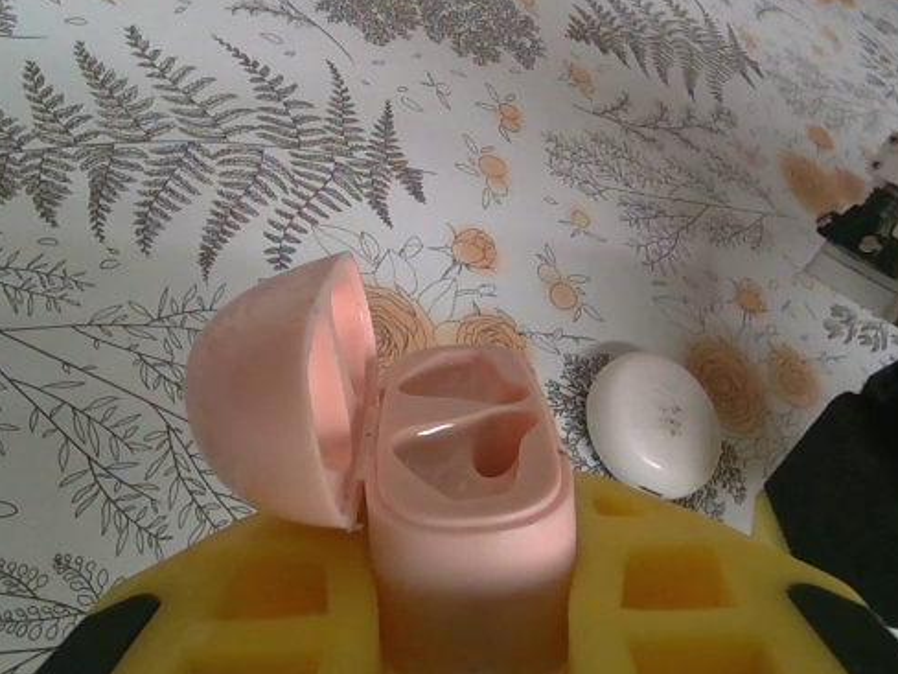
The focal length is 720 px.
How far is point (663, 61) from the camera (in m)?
0.404
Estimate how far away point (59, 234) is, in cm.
20.1
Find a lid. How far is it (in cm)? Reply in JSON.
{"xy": [282, 374], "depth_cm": 6.5}
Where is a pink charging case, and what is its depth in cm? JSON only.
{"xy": [446, 444], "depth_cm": 7.8}
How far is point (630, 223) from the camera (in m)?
0.314
